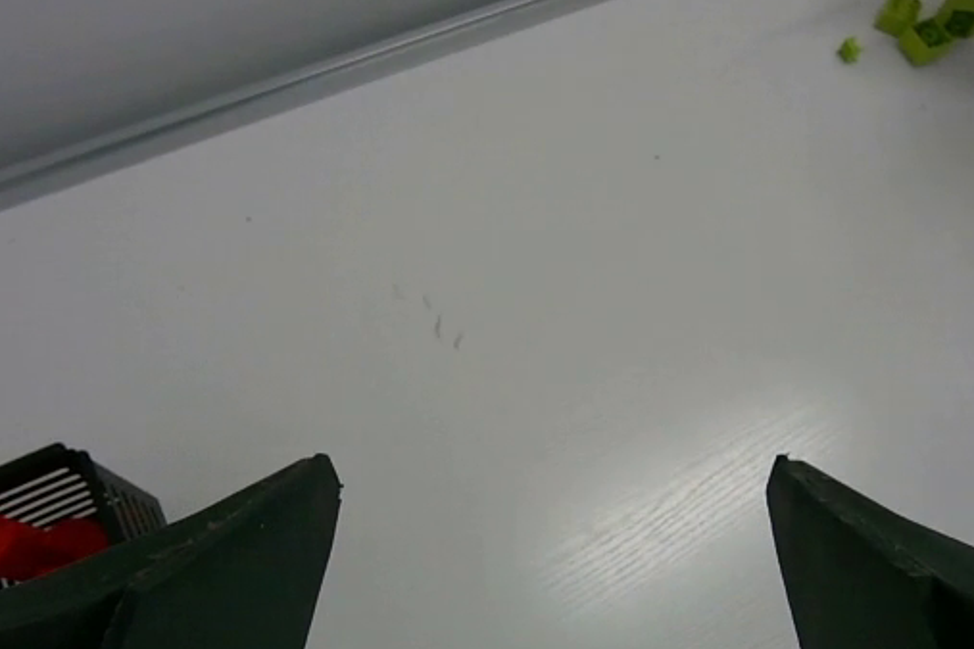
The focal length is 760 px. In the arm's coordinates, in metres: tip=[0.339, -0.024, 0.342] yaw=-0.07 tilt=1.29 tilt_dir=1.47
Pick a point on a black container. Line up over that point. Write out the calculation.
Black container: pixel (39, 519)
Where the gripper would land: (521, 641)
Error right in the picture: about -0.255 m
Error up in the picture: about 0.055 m
Picture right, in the arm's axes = (cos(yaw), sin(yaw)) = (cos(-0.07), sin(-0.07)) = (0.998, -0.070)
Picture up, in the arm's axes = (-sin(yaw), cos(yaw)) = (0.070, 0.998)
Move = error right * picture right + error up * picture up = -0.255 * (0.998, -0.070) + 0.055 * (0.070, 0.998) = (-0.251, 0.073) m
New position = tip + move = (0.339, -0.024) + (-0.251, 0.073) = (0.088, 0.049) m
Length of the move = sqrt((-0.251)^2 + 0.073^2) = 0.261 m
Already lined up (within 0.02 m)? 0.261 >= 0.02, so no
